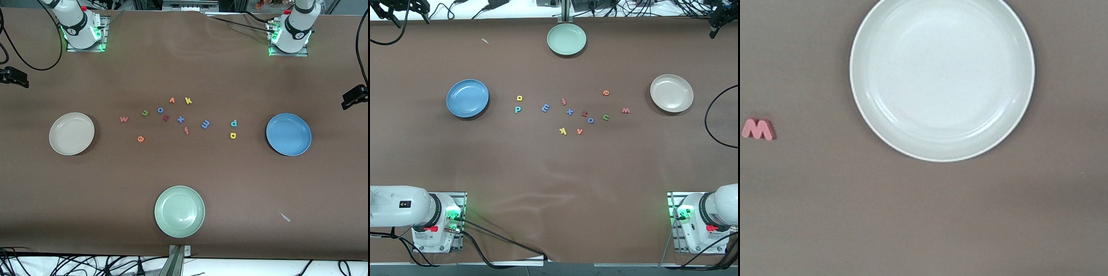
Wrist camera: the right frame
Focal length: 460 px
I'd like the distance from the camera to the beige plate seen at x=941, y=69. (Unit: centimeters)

51.8 centimetres

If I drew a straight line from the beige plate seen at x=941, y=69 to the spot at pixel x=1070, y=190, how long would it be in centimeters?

21.5 centimetres

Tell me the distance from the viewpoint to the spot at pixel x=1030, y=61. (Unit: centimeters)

49.0 centimetres

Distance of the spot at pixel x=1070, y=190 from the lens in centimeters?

55.1 centimetres

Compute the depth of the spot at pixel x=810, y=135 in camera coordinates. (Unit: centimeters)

56.0 centimetres

